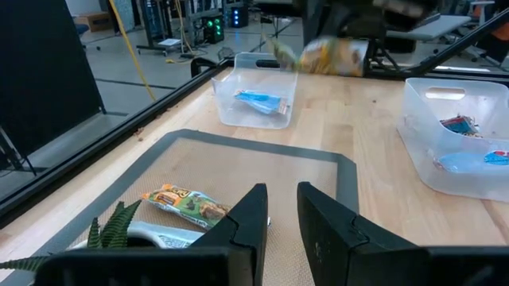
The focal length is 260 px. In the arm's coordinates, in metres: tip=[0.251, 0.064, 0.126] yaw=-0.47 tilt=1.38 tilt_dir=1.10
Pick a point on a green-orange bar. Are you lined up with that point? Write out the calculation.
Green-orange bar: at (187, 202)
Going straight down, the gripper lands: below the image
Gap right in the image: about -0.083 m
Gap up in the image: about 0.113 m
Image right, in the arm's axes = (cos(yaw), sin(yaw)) = (cos(-0.47), sin(-0.47)) = (0.892, -0.453)
Image up, in the arm's axes = (-sin(yaw), cos(yaw)) = (0.453, 0.892)
Move = gap right * image right + gap up * image up = -0.083 * (0.892, -0.453) + 0.113 * (0.453, 0.892) = (-0.023, 0.138) m
New position = tip + move = (0.251, 0.064) + (-0.023, 0.138) = (0.228, 0.202) m
Length of the move = sqrt((-0.023)^2 + 0.138^2) = 0.140 m
Lined up (within 0.02 m)? 0.140 >= 0.02, so no
